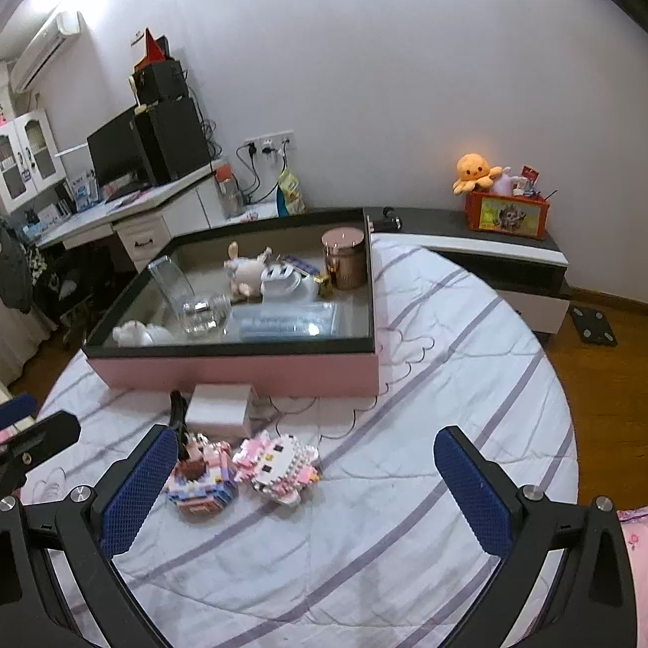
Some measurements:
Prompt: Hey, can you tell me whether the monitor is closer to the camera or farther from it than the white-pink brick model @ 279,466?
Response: Farther

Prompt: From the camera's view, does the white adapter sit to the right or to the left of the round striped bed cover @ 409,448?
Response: Left

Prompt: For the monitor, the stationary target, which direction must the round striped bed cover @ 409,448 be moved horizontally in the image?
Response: Left

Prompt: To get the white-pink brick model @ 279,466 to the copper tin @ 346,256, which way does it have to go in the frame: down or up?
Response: Up

